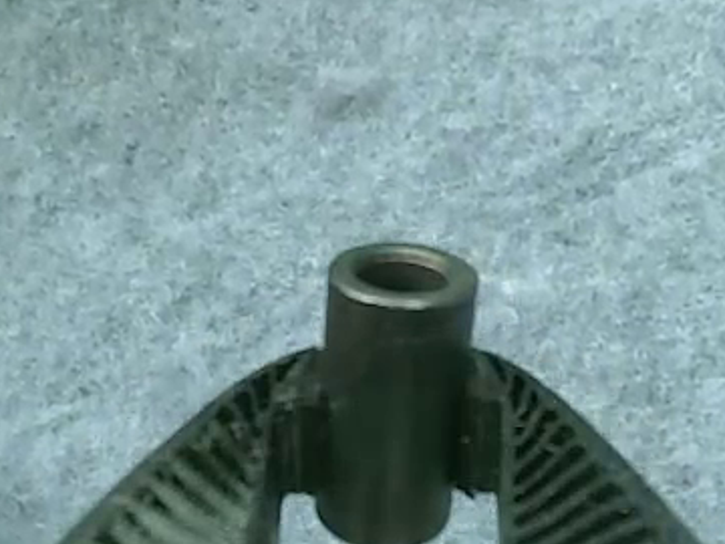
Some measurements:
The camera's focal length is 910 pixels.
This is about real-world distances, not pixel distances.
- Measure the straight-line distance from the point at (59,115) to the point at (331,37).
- roughly 6.8 cm
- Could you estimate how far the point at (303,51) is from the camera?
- roughly 20.4 cm
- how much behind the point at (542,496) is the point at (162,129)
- roughly 11.4 cm
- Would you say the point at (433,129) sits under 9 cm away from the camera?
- no
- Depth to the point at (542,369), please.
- roughly 18.2 cm
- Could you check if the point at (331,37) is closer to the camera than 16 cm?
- no
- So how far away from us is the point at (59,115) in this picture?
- roughly 21.9 cm
